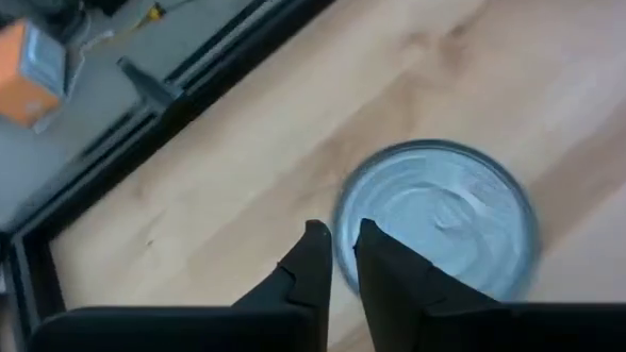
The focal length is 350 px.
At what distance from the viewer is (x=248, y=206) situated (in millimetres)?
233

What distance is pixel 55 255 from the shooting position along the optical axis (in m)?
0.268

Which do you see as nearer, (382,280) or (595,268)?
(382,280)

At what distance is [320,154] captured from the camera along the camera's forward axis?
233 millimetres

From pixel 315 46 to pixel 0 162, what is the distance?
8.040 feet

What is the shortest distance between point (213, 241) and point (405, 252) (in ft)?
0.572

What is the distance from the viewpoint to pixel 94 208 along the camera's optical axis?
0.908 ft

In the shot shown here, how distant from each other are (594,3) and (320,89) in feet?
0.596

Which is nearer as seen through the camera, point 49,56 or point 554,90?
point 554,90

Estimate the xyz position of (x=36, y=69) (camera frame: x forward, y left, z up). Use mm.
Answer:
(1927, 1567, 603)

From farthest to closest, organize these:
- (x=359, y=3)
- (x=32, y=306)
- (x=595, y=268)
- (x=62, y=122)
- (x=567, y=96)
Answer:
(x=62, y=122) → (x=359, y=3) → (x=32, y=306) → (x=567, y=96) → (x=595, y=268)

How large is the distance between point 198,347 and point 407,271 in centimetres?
4.7

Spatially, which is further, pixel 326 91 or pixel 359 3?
pixel 359 3

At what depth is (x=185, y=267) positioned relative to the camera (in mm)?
227

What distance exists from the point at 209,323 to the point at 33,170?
91.68 inches

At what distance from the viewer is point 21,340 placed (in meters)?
0.223

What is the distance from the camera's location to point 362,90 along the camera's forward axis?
0.245 m

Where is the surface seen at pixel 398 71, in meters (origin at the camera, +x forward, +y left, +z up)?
(0.242, -0.060, 0.073)

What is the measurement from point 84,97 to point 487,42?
89.33 inches

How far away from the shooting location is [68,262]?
0.261 m

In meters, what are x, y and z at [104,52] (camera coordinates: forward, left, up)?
(2.086, 1.272, 0.754)

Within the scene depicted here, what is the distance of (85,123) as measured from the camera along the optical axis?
72.76 inches

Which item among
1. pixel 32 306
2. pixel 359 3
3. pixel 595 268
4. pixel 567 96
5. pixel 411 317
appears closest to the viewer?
pixel 411 317
